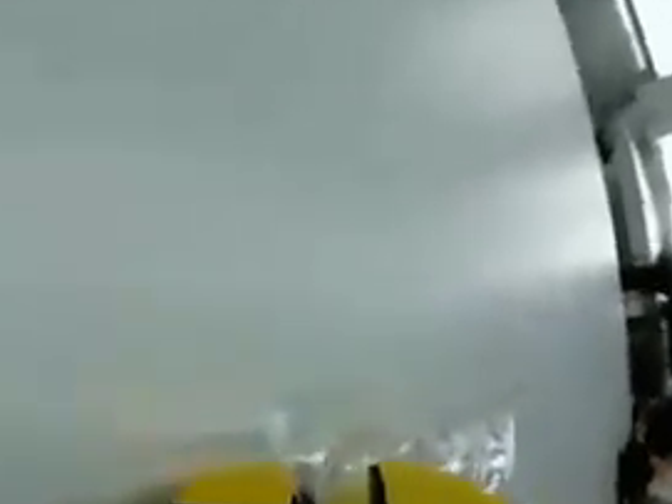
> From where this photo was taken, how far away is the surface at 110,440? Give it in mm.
about 97 mm
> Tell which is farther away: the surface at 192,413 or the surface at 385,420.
the surface at 385,420
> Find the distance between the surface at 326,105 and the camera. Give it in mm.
about 178 mm
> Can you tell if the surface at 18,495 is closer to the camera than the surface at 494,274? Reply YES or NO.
YES
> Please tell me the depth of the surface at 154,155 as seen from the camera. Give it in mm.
about 118 mm
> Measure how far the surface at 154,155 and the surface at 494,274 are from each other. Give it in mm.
about 209 mm
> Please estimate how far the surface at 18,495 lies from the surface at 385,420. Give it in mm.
about 124 mm
